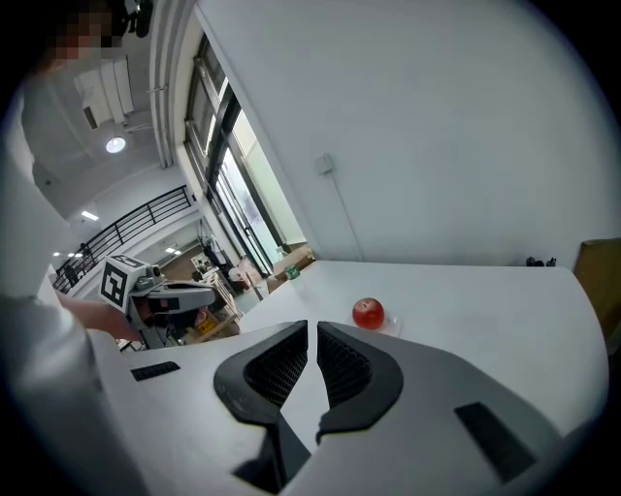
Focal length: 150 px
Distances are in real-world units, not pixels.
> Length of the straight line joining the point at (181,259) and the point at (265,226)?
About 342.3 centimetres.
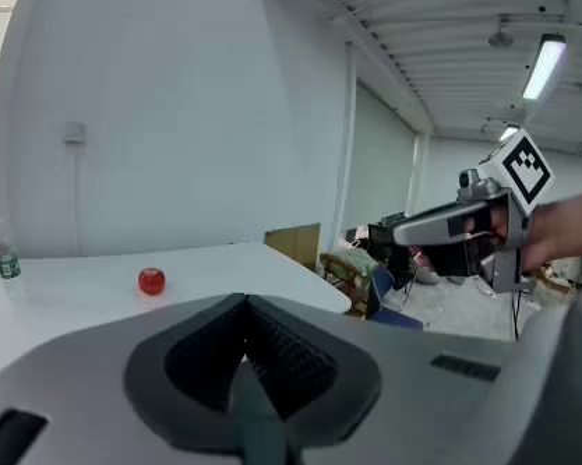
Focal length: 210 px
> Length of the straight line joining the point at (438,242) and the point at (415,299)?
About 284.8 centimetres.
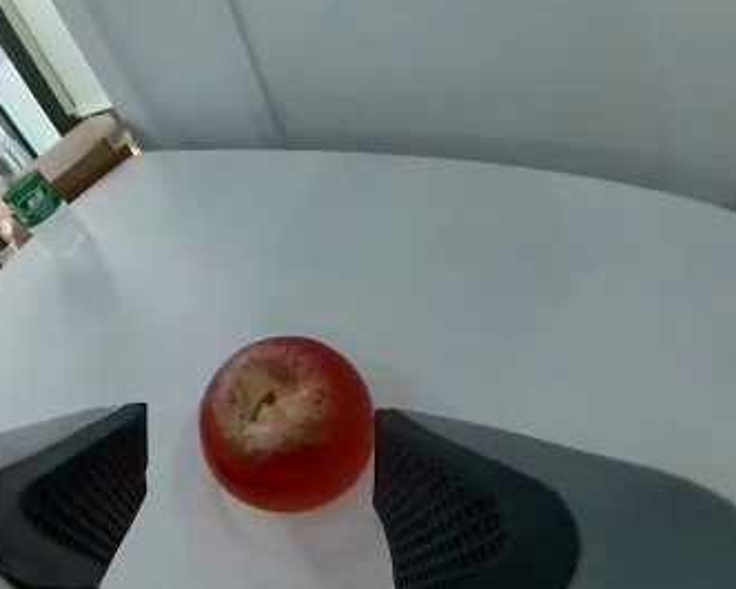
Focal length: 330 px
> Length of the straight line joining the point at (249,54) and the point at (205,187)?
About 22.2 centimetres.
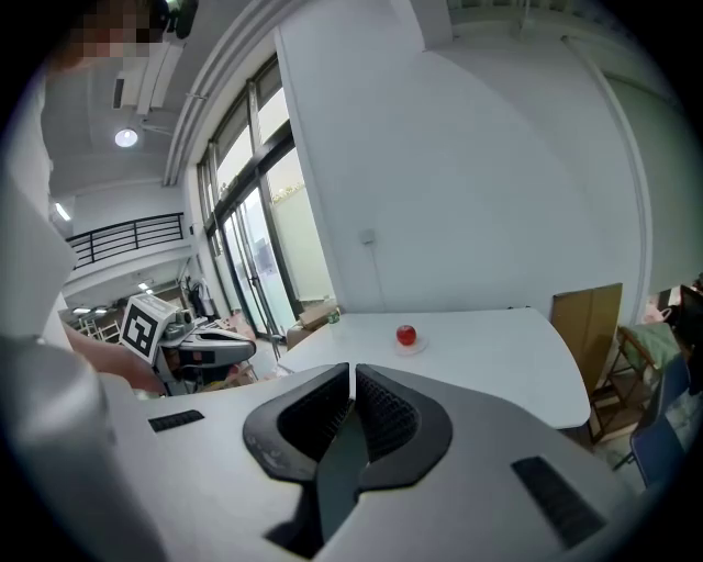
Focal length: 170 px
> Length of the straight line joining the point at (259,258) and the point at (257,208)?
About 67.6 centimetres.
